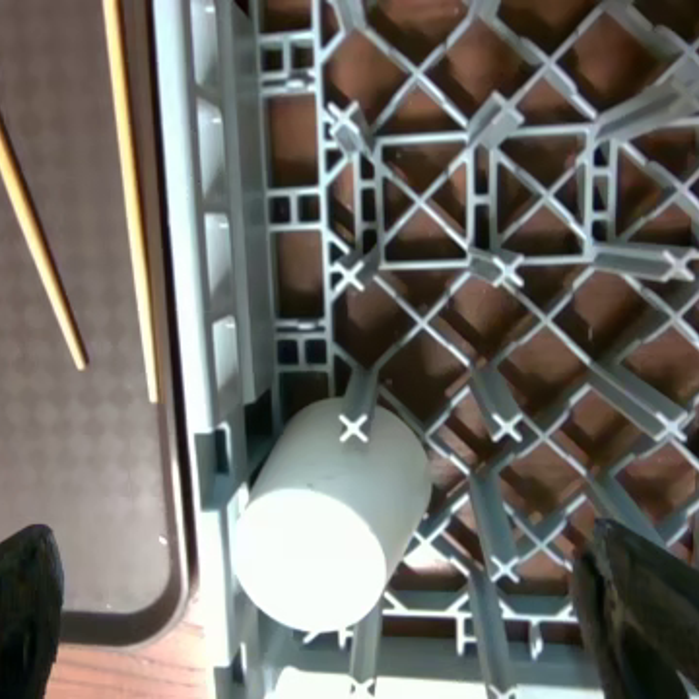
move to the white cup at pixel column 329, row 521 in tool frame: 0.007m right, then 0.081m down, then 0.109m forward
